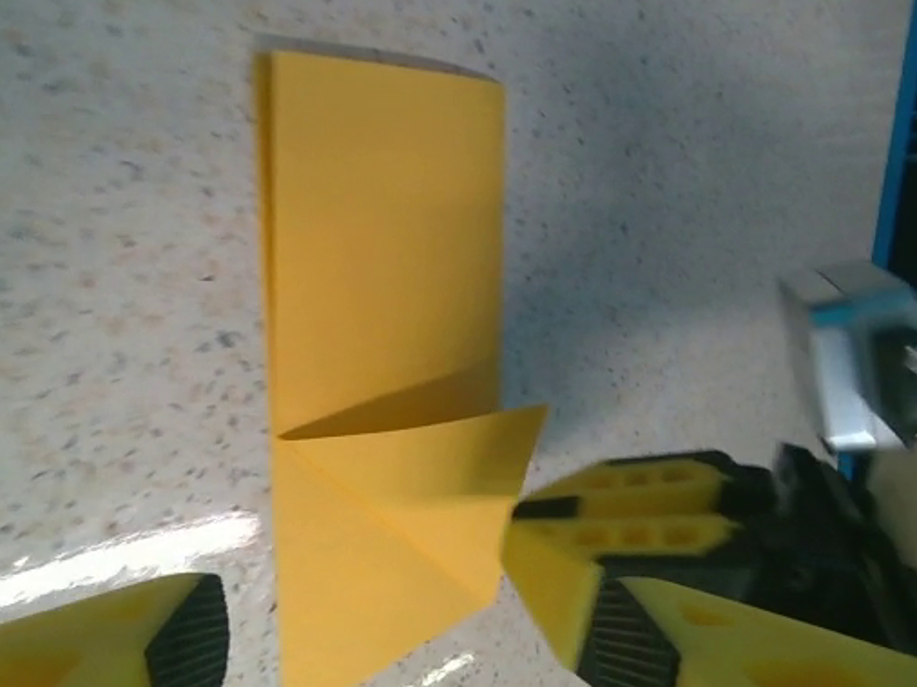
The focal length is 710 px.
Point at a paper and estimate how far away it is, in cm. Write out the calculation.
Location: (399, 459)
Endpoints: (392, 68), (415, 646)
Size in pixels = √((415 - 392)² + (646 - 68)²) = 578 px
Actual size ≈ 19.0 cm
Depth = focal length · actual size / size in pixels = 710 · 19.0 / 578 = 23.3 cm
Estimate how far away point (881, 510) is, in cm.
18.7
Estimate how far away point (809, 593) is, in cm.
16.7
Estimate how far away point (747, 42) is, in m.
0.35
